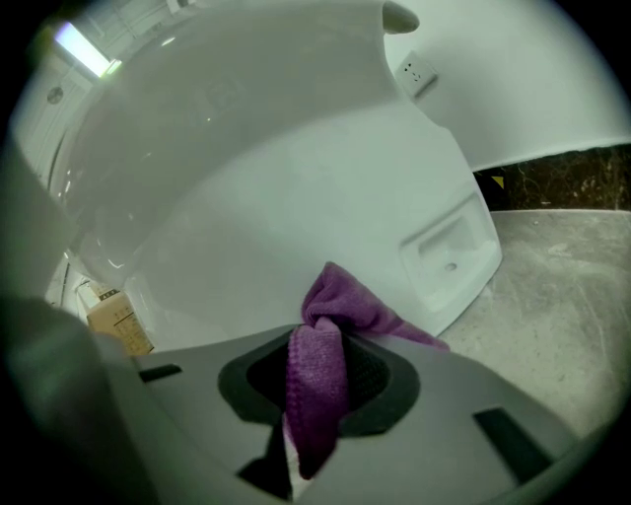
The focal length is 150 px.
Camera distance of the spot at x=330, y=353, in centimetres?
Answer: 7.8 cm
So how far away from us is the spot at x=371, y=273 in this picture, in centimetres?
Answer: 15.2 cm
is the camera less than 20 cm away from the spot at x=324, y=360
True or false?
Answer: True
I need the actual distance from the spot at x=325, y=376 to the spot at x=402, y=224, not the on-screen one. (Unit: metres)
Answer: 0.149 m
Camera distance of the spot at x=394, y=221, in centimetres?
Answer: 14.4 cm
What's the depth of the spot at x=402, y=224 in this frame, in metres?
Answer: 0.143 m
